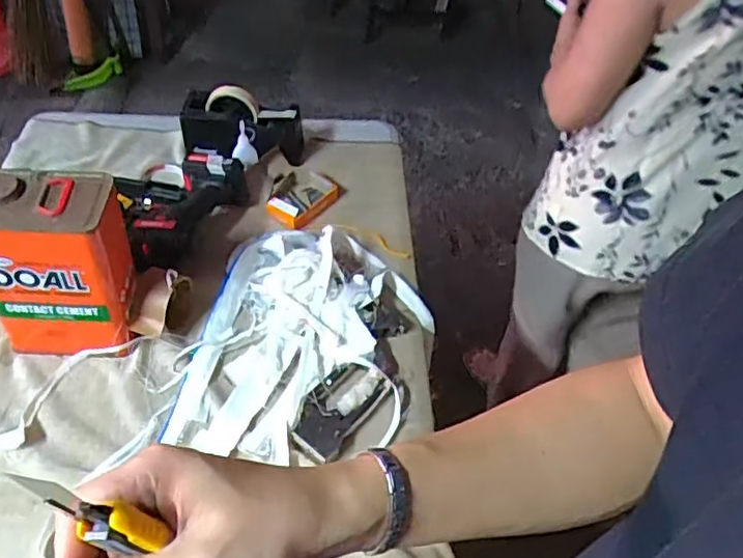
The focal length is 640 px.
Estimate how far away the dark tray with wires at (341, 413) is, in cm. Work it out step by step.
Endpoints: (376, 367), (302, 452)
True span ≈ 13.9 cm
Apparent span = √((376 − 302)² + (452 − 367)²) = 113 px
Depth = focal length × true span / apparent span = 640 × 13.9 / 113 = 78.7 cm
